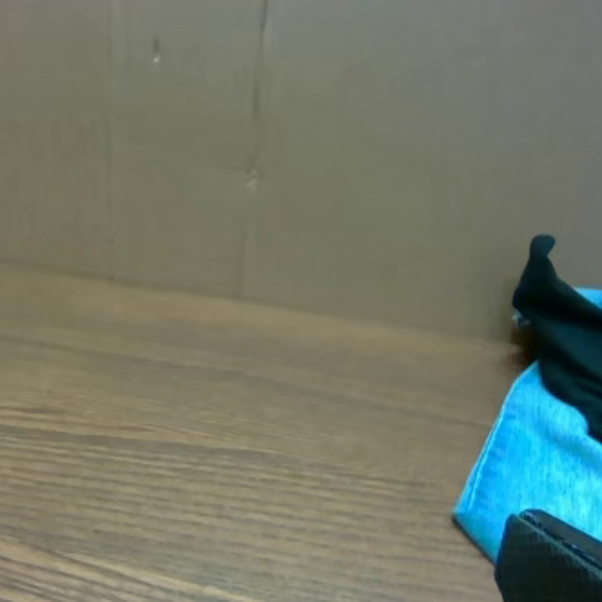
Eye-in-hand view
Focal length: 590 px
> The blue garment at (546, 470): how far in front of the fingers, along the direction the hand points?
Something like 25.6 cm.
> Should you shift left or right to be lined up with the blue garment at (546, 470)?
From what I can see, right.
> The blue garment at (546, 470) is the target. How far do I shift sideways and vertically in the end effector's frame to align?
Move the gripper 22.1 cm right and 18.9 cm down.
